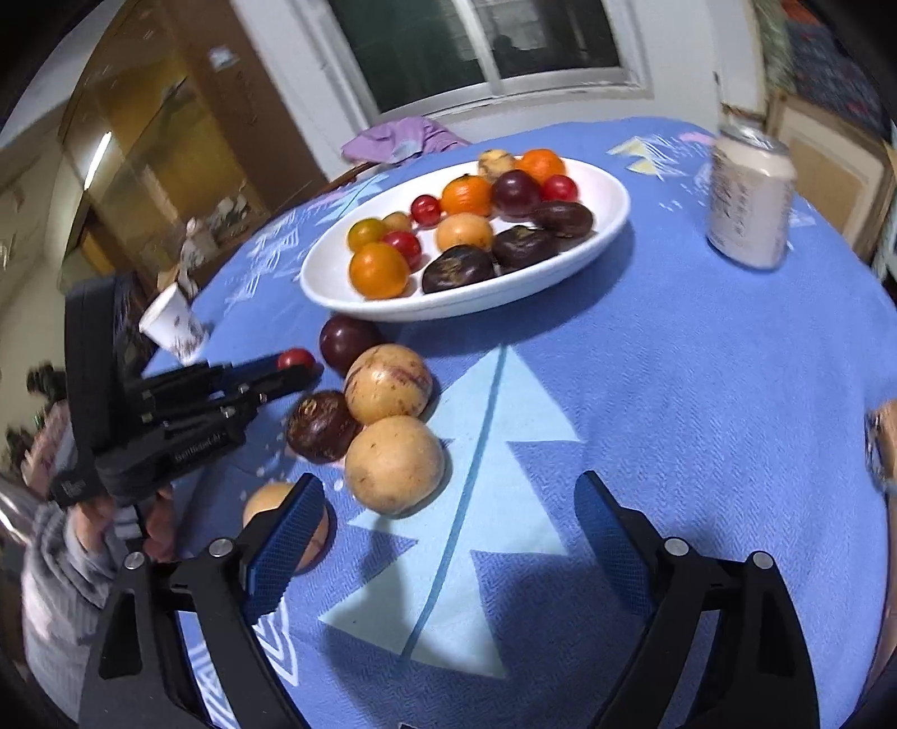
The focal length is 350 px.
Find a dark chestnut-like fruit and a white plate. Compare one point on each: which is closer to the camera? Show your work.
Dark chestnut-like fruit: at (459, 267), depth ~ 18.3 cm
White plate: at (602, 193), depth ~ 21.8 cm
Comparison: 18.3 < 21.8
Closer to the camera: dark chestnut-like fruit
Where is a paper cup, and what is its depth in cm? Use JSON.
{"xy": [169, 322], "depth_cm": 30.0}
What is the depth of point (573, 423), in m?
0.148
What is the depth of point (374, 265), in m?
0.198
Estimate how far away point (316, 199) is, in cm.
56.2
